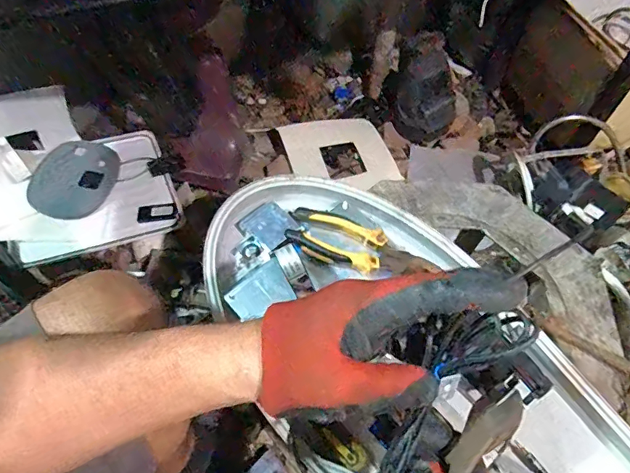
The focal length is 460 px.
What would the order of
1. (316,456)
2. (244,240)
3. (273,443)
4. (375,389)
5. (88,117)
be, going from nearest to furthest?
(375,389) → (316,456) → (244,240) → (273,443) → (88,117)

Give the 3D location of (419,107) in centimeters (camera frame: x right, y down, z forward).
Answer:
(25.8, -31.9, 113.7)

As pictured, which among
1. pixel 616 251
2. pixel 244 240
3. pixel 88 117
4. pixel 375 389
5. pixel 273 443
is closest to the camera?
pixel 375 389

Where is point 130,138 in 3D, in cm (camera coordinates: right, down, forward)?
(-40.4, -21.5, 101.1)

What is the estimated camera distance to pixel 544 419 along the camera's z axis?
0.494 m

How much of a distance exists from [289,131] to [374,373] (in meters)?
0.940

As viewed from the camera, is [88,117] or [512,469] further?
[88,117]

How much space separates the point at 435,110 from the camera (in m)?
1.127

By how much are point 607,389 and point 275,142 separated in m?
0.854

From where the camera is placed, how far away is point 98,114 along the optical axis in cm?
109.5

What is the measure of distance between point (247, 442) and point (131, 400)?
1.928 ft

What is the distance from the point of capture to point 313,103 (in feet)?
4.148

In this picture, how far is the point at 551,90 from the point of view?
1.183 m

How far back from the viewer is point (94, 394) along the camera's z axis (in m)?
0.280

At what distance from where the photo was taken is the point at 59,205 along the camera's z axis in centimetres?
87.6

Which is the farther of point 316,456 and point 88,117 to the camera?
point 88,117

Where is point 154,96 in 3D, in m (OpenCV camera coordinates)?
(-0.389, -0.340, 1.124)

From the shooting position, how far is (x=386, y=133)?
1.168 m

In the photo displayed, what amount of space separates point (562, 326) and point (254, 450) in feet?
1.807

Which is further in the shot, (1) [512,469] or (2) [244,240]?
(2) [244,240]

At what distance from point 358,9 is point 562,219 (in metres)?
0.718

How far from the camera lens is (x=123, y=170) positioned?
37.27 inches

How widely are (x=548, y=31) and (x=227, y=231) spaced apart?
1.015m
